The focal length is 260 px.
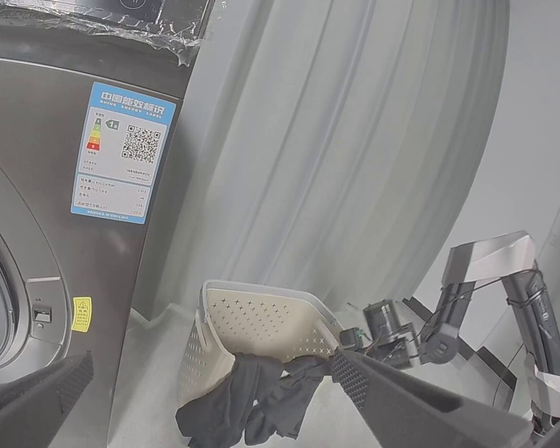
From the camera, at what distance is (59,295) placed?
19.3 centimetres

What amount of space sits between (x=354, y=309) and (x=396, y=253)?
1.428ft

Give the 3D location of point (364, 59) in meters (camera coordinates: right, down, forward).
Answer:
(0.337, -0.590, 0.864)

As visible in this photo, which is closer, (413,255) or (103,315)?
(103,315)

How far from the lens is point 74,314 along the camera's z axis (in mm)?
206

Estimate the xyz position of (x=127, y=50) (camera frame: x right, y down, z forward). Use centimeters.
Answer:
(-10.2, -12.9, 14.1)

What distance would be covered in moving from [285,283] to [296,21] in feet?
3.29

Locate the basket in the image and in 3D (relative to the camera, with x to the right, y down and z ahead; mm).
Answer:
[257, 323], at (-59, 300, 747)

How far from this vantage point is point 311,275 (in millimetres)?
1223

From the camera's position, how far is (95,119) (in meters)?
0.15

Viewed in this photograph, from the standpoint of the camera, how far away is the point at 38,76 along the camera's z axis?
0.373 ft

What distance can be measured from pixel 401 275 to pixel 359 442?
3.827 ft

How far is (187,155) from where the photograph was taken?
26.02 inches

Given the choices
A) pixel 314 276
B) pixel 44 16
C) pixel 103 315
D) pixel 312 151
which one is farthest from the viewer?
pixel 314 276

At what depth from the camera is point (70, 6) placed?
10.1 cm

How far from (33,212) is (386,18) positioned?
4.039 feet

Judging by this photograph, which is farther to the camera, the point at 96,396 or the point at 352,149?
the point at 352,149

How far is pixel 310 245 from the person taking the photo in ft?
3.67
